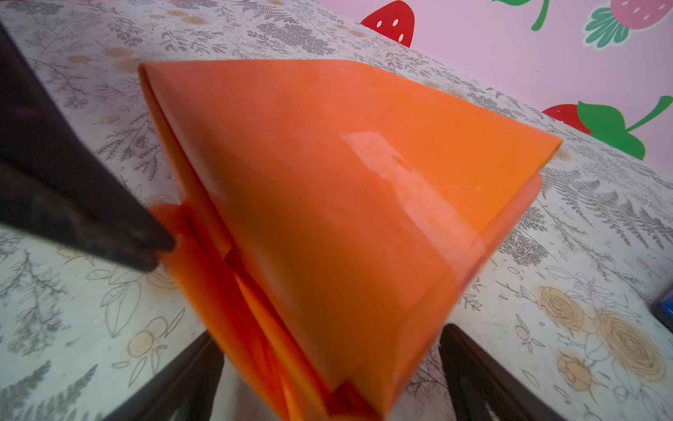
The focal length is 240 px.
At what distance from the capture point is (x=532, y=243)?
197mm

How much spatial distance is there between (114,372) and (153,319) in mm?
22

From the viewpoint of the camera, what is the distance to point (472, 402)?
0.259 feet

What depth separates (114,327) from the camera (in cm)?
11.5

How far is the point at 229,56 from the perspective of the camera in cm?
32.8

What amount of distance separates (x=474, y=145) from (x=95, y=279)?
0.670 feet

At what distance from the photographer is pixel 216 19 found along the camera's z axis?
1.356 feet

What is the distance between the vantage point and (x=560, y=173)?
0.904ft

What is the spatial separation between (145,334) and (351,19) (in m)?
0.667

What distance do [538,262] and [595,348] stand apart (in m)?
0.056

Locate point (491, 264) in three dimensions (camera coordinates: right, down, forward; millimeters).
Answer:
(119, 42, 176)

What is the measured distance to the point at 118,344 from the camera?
0.111m

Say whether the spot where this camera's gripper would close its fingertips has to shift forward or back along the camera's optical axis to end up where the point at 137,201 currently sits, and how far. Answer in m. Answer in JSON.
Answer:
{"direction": "back", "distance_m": 0.041}

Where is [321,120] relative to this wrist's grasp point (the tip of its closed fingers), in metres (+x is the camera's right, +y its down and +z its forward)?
(-0.004, -0.087, 0.015)

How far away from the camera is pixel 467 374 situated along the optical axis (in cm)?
7.7

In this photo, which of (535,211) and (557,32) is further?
(557,32)

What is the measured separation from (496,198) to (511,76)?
1.578 ft

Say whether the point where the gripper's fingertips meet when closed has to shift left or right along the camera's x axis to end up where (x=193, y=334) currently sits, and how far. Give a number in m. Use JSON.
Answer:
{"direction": "left", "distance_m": 0.069}

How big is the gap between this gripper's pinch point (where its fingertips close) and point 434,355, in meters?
0.073

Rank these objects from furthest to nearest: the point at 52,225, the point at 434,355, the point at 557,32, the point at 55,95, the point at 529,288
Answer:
the point at 557,32
the point at 55,95
the point at 529,288
the point at 434,355
the point at 52,225

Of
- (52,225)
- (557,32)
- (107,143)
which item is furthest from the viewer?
(557,32)

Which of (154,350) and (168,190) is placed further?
(168,190)

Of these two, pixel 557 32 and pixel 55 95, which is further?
pixel 557 32

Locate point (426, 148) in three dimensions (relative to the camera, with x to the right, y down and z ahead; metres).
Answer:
(0.042, -0.023, 0.105)

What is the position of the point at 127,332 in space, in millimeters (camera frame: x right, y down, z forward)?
(-100, 58, 114)

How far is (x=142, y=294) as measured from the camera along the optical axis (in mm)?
126

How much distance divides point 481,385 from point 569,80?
0.519 m
